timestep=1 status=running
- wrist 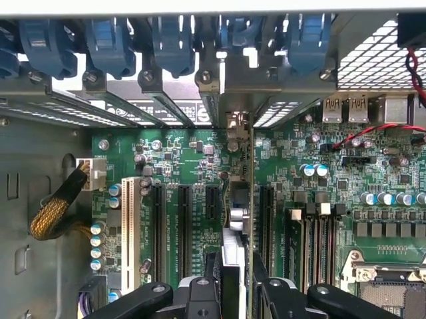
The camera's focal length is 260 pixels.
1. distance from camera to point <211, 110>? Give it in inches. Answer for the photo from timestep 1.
5.1 inches
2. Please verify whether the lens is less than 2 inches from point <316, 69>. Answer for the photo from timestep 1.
Nope
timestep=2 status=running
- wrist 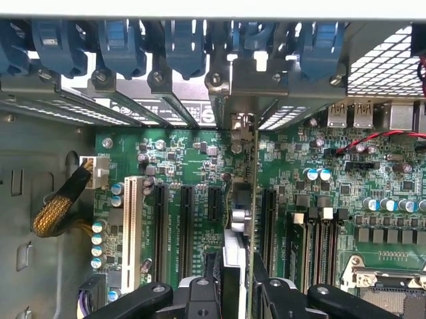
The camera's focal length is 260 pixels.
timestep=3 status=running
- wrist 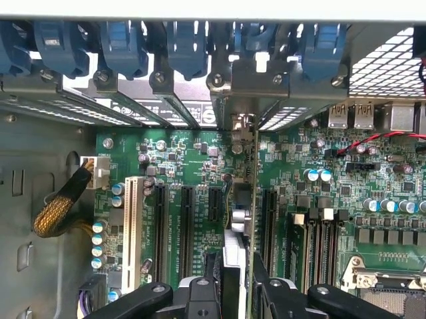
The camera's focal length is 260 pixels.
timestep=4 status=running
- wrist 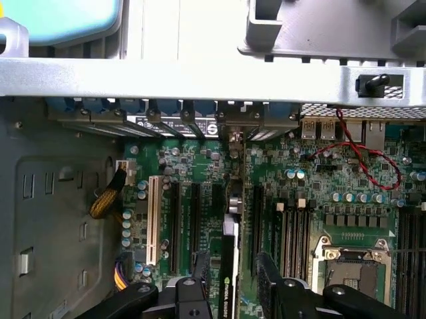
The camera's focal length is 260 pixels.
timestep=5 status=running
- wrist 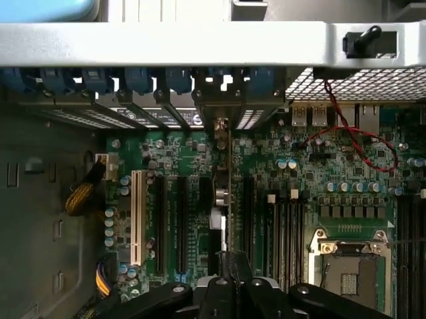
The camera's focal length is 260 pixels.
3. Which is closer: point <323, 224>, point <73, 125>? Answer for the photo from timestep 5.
Point <73, 125>
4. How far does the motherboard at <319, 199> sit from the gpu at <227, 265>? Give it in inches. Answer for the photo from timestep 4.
4.9 inches
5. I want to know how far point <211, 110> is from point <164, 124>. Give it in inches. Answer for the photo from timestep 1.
2.8 inches
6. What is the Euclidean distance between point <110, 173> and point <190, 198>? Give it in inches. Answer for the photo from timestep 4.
3.2 inches
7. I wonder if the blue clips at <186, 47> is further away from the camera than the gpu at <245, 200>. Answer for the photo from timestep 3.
Nope
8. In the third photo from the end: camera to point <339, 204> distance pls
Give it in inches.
7.8 inches
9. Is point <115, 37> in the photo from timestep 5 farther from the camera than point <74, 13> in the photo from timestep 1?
Yep
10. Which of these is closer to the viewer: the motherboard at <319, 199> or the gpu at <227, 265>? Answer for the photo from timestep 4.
The gpu
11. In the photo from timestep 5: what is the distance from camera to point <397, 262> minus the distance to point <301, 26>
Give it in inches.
5.7 inches
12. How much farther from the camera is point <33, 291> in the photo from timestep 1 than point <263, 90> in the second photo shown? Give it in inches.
2.6 inches
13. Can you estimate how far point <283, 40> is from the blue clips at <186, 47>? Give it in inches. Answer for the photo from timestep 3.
1.3 inches
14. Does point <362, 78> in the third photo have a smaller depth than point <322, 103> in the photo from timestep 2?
Nope
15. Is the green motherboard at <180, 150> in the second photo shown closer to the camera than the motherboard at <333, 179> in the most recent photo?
Yep
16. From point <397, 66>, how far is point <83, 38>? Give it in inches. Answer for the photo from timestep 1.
5.2 inches
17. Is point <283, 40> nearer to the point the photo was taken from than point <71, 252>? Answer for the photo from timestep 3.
Yep
